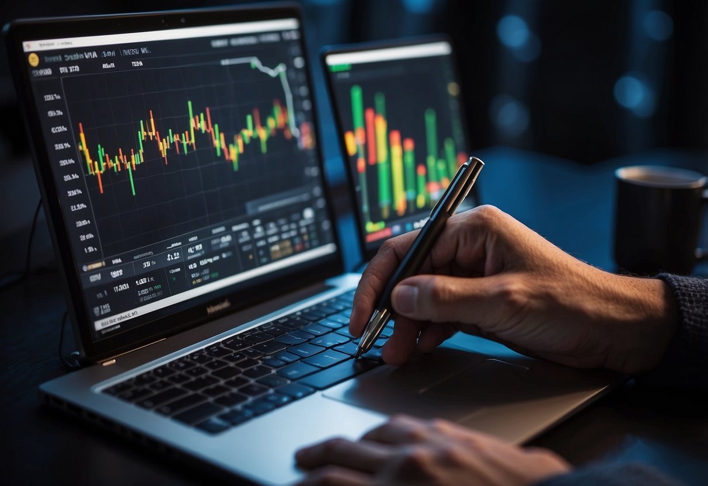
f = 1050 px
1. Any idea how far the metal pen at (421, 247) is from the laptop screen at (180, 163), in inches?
About 6.7 in apart.
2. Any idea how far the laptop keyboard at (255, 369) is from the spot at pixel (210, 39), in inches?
About 9.4 in apart.
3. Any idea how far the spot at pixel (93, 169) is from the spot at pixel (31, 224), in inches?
About 9.7 in apart.
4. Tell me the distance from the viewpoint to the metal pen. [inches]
It's 26.2 in away.
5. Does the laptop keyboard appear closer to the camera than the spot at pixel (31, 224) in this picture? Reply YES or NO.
YES
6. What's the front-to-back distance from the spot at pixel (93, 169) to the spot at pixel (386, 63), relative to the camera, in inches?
It's 8.8 in farther away.
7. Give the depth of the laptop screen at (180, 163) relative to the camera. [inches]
Maybe 27.5 in.
